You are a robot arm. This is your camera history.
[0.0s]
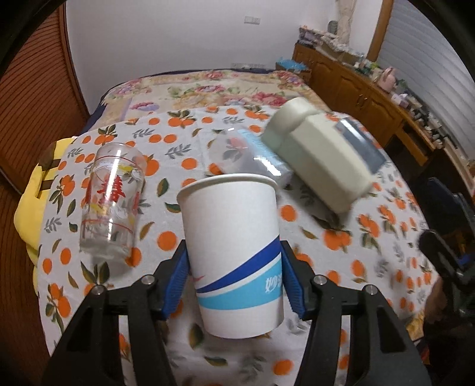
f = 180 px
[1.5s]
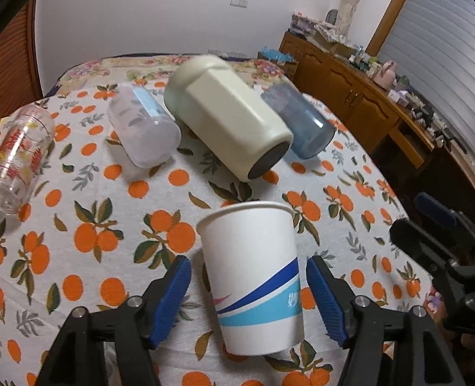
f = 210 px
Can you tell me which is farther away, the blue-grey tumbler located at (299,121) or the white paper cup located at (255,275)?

the blue-grey tumbler

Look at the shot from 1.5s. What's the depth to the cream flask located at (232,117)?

about 17.8cm

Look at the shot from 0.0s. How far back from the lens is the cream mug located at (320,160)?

about 17.8cm

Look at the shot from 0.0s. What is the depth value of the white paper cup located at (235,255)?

about 8.4cm

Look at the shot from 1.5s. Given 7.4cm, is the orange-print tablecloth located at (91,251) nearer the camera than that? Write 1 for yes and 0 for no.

0

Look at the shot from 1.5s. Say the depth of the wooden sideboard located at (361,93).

about 118.5cm

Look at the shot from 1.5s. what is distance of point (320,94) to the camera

about 154.4cm

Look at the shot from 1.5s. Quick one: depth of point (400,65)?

about 116.3cm

